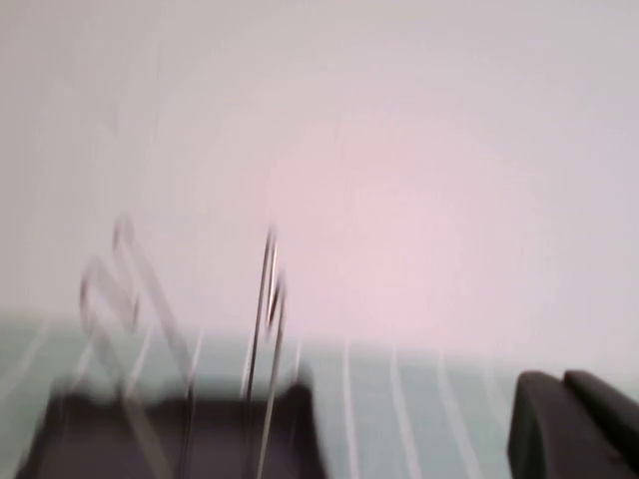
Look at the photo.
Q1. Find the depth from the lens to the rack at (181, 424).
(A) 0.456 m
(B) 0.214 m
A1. (A)

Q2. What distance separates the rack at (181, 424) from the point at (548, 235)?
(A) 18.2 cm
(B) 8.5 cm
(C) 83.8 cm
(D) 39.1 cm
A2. (D)

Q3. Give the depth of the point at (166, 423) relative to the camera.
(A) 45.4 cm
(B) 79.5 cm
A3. (A)

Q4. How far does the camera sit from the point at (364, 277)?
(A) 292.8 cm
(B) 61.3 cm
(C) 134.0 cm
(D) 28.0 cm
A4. (B)

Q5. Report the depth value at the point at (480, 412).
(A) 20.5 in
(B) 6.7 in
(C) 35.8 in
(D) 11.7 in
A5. (A)

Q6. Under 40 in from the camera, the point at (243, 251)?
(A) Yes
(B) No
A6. (A)

